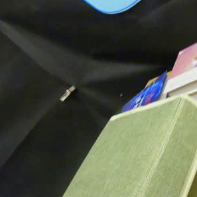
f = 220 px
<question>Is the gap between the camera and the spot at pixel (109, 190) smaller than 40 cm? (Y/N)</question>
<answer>Y</answer>
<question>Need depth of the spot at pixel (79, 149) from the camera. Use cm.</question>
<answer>107.2 cm</answer>
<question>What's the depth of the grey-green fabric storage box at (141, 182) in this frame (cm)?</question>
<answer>20.0 cm</answer>
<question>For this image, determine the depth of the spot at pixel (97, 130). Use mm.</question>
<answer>1147 mm</answer>
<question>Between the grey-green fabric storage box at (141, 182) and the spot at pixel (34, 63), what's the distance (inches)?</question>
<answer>43.5 in</answer>
